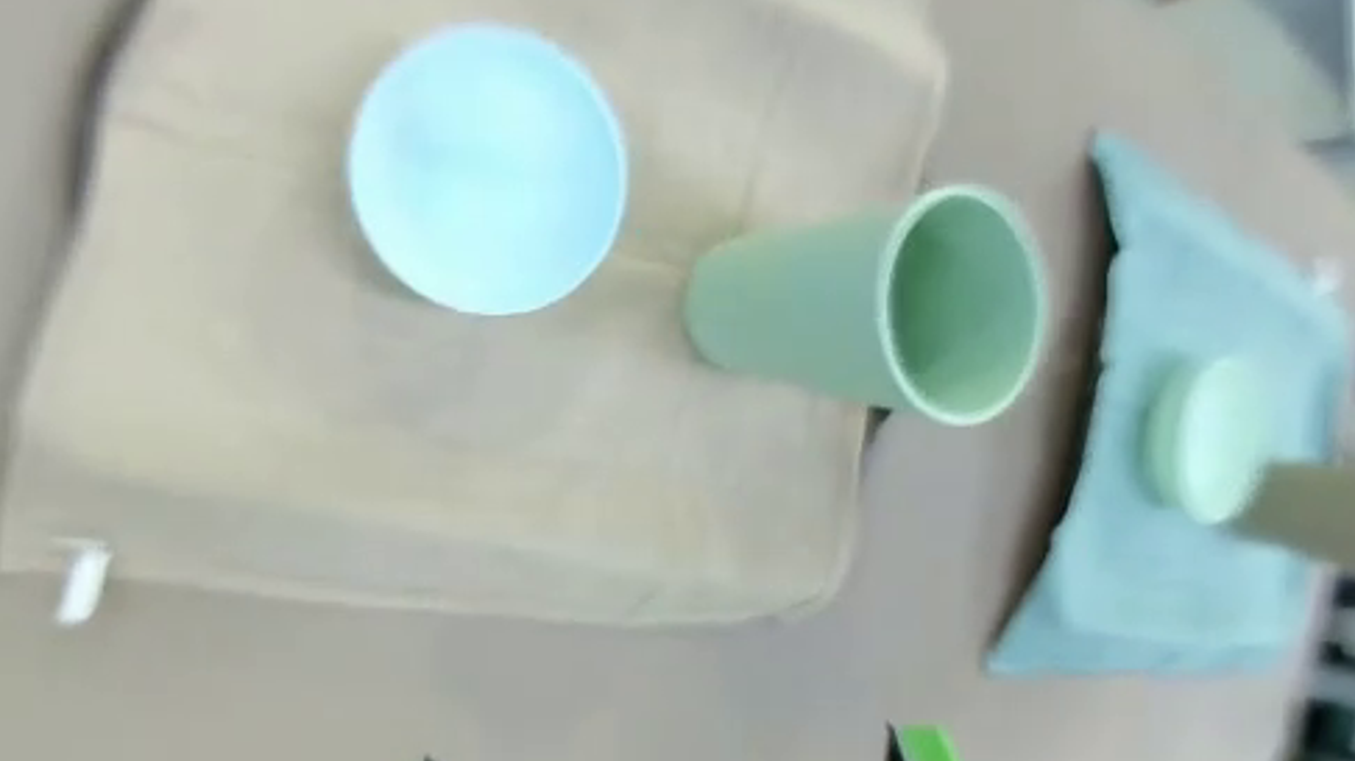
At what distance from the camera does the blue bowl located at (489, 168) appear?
41.2 centimetres
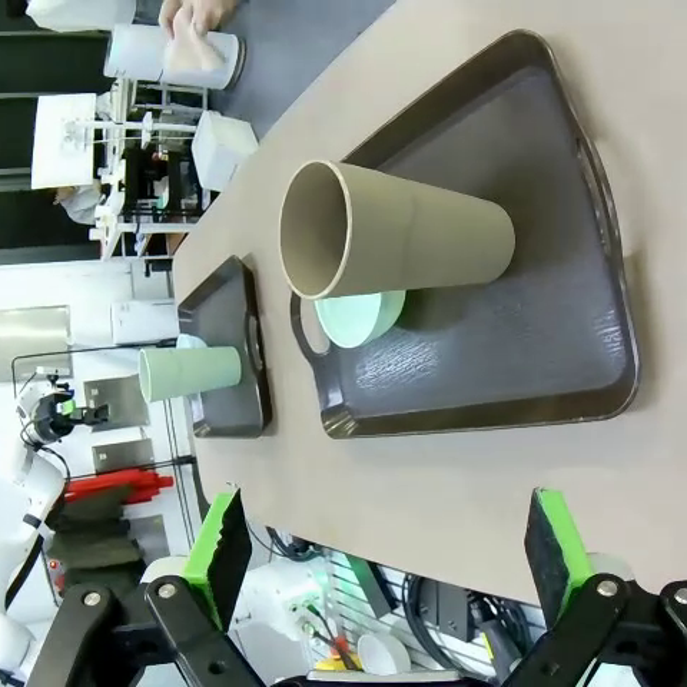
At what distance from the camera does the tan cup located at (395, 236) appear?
29.5 centimetres
